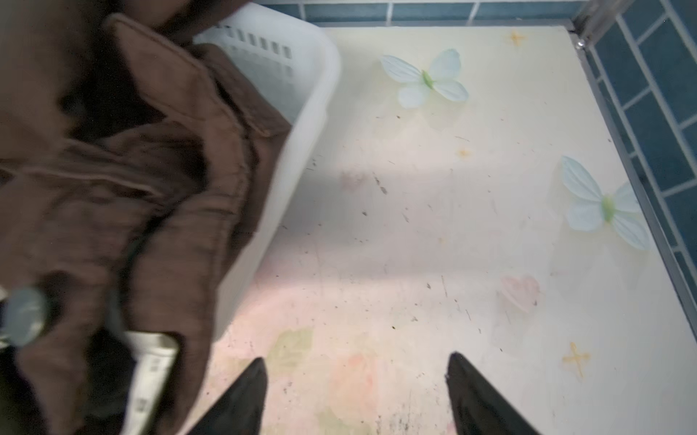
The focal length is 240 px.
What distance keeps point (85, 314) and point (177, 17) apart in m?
0.168

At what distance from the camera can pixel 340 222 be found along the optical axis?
0.249 meters

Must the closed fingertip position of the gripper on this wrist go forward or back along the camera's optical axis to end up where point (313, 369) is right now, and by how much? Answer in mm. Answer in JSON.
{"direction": "forward", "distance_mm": 115}

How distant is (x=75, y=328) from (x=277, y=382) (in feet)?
0.525

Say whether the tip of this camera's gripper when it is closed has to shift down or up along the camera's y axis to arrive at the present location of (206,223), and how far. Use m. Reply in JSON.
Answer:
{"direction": "up", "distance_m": 0.050}

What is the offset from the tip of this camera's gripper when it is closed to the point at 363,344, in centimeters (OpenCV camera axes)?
(1.1, 5.0, 12.2)

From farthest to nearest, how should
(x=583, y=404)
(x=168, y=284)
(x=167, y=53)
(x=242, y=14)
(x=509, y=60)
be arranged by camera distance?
(x=509, y=60)
(x=583, y=404)
(x=242, y=14)
(x=167, y=53)
(x=168, y=284)

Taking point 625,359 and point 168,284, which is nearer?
point 168,284

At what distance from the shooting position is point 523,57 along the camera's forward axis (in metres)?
0.325

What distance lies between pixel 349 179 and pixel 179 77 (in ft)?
0.539

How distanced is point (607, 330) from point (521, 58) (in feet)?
1.027

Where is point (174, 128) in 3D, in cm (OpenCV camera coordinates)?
(-9.8, -4.9, 13.5)

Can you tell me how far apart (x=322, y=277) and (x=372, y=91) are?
217mm

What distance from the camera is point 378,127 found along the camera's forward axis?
286 mm

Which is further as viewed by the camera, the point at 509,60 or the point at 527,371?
the point at 509,60

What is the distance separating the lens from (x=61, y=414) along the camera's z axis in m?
0.076

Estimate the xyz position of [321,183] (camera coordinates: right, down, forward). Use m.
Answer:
(-0.033, -0.039, 0.261)

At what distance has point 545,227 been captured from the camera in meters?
0.255

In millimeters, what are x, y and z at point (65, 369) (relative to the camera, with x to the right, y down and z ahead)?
(-90, 43, 76)

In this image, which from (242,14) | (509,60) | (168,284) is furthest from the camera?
(509,60)

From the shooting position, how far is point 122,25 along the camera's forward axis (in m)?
0.122

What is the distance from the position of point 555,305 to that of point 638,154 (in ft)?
0.880

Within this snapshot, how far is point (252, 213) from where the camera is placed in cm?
12.2

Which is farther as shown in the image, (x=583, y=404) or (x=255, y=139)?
(x=583, y=404)

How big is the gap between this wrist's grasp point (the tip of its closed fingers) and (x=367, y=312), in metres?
0.134

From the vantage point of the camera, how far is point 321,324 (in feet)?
0.722

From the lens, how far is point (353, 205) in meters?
0.255
